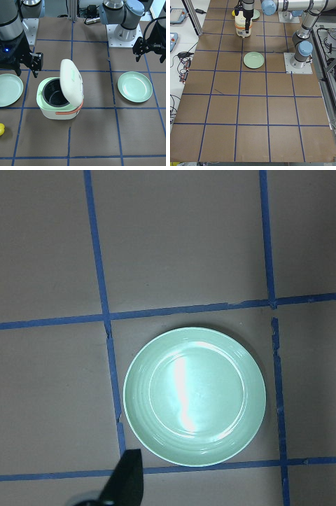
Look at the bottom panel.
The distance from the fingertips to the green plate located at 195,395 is 32 centimetres.
